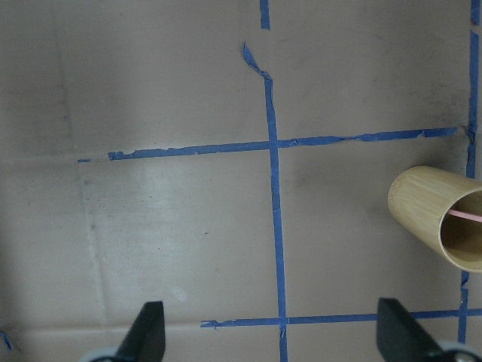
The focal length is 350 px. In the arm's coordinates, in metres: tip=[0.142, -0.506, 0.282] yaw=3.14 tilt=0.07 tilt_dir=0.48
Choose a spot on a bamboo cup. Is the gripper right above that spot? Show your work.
Bamboo cup: at (440, 218)
Spot straight below the gripper: (266, 198)
Error right in the picture ≈ 0.154 m
Error up in the picture ≈ 0.004 m
Picture right, in the arm's axes = (cos(yaw), sin(yaw)) = (cos(3.14), sin(3.14)) = (-1.000, 0.002)
Picture up, in the arm's axes = (-sin(yaw), cos(yaw)) = (-0.002, -1.000)
Move = error right × picture right + error up × picture up = 0.154 × (-1.000, 0.002) + 0.004 × (-0.002, -1.000) = (-0.154, -0.004) m
New position = tip + move = (0.142, -0.506) + (-0.154, -0.004) = (-0.012, -0.510) m
Distance to move = √((-0.154)² + (-0.004)²) = 0.154 m
Lined up (within 0.02 m)? 0.154 ≥ 0.02, so no
